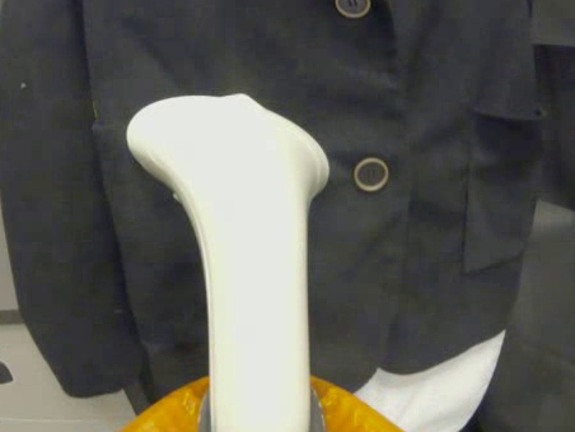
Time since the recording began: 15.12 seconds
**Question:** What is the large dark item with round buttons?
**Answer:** It is a jacket.

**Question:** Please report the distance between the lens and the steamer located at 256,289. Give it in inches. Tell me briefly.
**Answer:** The z-distance from the camera to the steamer located at 256,289 is 5 in.

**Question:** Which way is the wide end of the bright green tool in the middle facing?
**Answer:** The tool in the middle is white, not green, and its wide end is at the top.

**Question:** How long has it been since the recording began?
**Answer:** 15.12 seconds

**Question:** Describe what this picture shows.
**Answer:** A white tool that looks like a handheld steamer is held up in front of a dark jacket with round buttons.

